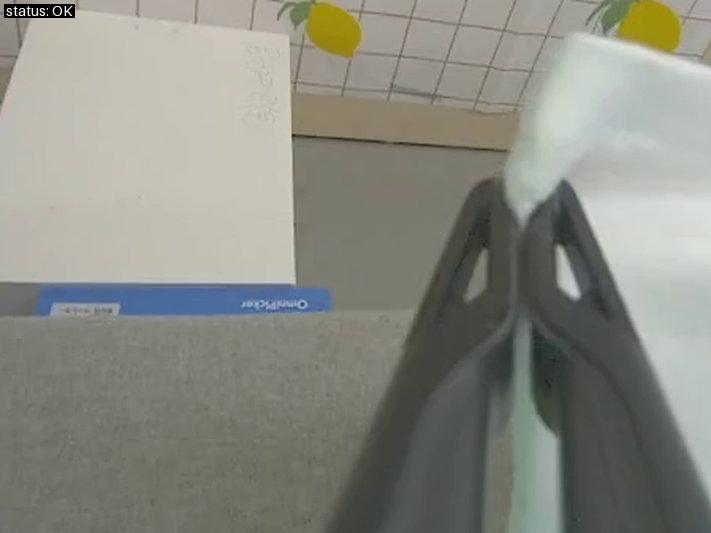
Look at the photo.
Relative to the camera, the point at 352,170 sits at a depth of 0.873 m.
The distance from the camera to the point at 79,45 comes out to 0.706 m.
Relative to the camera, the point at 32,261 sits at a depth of 0.579 m.
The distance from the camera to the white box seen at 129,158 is 0.642 m.
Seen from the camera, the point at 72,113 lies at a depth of 0.661 m.
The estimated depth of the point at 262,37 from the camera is 0.752 m.
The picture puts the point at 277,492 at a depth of 0.287 m.
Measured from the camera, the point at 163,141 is 0.657 m away.
